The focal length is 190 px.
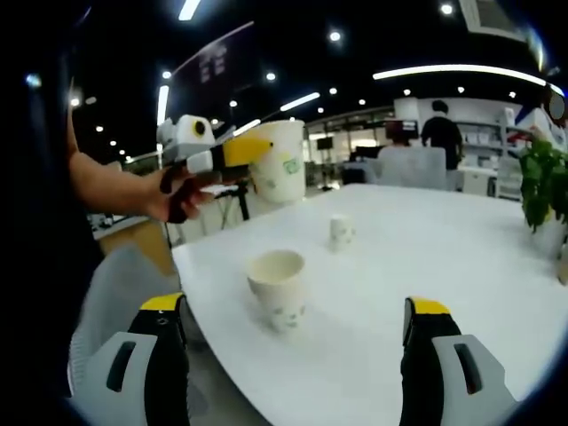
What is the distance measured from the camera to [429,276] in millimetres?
273

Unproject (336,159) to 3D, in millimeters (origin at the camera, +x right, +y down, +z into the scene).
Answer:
(1350, -1751, 5584)

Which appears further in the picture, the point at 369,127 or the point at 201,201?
the point at 369,127

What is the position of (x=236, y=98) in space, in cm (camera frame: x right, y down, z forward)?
(-141.0, -288.0, 384.9)

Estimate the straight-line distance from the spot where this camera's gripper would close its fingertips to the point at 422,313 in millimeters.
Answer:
80

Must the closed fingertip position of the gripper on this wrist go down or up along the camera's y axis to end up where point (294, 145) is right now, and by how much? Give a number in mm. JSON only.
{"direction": "up", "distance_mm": 124}

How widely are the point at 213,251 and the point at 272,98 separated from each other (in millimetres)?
4857

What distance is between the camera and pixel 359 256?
1.306 ft

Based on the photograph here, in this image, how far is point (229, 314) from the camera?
10.68 inches

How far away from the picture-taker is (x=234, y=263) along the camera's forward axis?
443 millimetres

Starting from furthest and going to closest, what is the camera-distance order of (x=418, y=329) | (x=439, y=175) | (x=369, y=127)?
1. (x=369, y=127)
2. (x=439, y=175)
3. (x=418, y=329)

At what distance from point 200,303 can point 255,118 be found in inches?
229.40

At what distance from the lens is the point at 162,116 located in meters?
3.043

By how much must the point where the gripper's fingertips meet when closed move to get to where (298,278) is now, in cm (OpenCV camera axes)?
(-0.6, 1.4, 7.2)

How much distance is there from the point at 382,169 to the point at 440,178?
40.8 centimetres

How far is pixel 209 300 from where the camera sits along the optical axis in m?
0.308

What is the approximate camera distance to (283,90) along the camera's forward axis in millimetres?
3913

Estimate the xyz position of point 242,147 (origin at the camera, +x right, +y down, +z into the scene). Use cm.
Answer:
(-4.8, -6.4, 16.6)

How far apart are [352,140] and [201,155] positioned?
19.089 feet

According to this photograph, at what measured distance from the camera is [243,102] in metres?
4.106

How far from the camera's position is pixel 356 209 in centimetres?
74.0

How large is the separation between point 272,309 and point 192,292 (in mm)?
233

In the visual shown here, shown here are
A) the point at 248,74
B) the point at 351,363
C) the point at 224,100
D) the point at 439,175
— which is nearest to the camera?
the point at 351,363

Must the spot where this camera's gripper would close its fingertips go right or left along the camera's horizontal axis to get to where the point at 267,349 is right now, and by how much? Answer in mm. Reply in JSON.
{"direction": "left", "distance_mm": 46}

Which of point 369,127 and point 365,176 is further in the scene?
point 369,127

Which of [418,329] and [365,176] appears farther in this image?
[365,176]

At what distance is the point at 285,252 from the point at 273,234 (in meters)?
0.345
